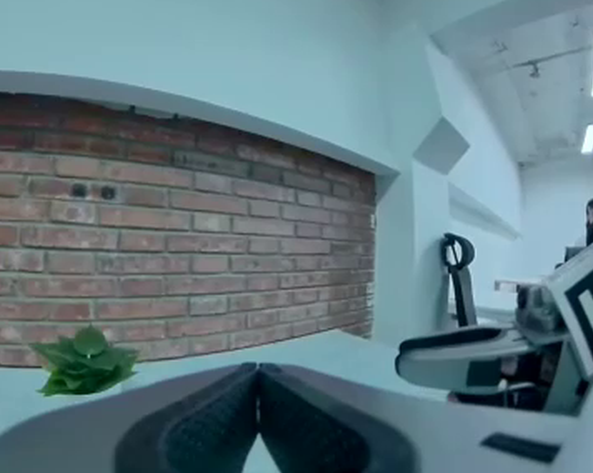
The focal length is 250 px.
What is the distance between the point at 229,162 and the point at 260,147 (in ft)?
0.424

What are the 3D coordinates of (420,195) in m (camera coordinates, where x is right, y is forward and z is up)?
(0.556, 1.086, 0.181)

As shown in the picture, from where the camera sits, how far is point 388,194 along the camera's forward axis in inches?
44.52

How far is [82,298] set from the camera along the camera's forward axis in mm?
453

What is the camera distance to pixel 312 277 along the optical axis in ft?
2.949

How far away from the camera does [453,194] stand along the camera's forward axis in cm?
156.2

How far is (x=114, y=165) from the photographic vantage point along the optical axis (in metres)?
0.511

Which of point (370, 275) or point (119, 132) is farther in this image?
point (370, 275)

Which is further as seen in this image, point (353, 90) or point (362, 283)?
point (362, 283)

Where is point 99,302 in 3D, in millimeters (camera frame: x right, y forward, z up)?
(-466, 478, -159)

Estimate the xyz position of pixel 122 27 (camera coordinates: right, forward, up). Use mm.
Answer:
(-384, 399, 497)

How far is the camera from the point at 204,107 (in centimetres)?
55.7

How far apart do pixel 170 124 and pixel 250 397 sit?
712mm

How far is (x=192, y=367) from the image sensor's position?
0.561 m

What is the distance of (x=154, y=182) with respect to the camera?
22.64 inches

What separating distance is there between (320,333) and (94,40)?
3.602 ft

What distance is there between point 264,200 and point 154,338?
51.5 centimetres

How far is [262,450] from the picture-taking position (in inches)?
12.74

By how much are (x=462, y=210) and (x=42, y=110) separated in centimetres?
247.4

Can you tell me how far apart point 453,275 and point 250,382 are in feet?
3.789

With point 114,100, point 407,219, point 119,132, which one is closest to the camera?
point 114,100

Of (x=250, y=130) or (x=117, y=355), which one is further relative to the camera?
(x=250, y=130)

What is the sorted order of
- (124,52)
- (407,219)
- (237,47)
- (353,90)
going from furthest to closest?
(407,219)
(353,90)
(237,47)
(124,52)
